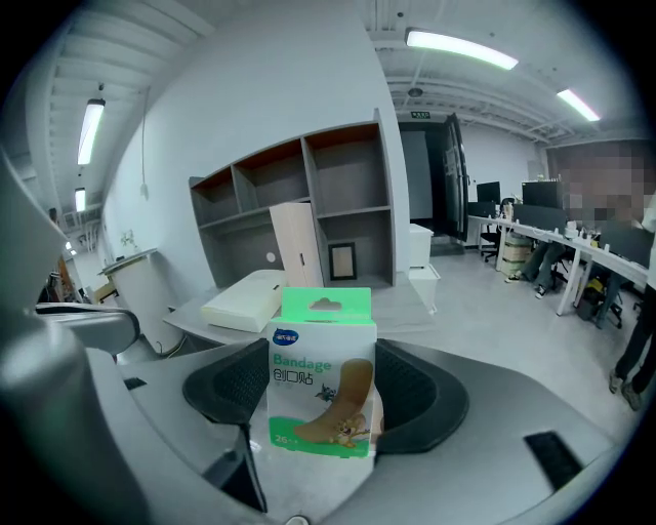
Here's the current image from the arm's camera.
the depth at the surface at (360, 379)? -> In this image, the depth of the surface at (360, 379) is roughly 6.3 cm.
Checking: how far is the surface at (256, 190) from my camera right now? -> Looking through the camera, the surface at (256, 190) is about 64.2 cm away.
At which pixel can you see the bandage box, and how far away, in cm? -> (320, 379), 6.4 cm
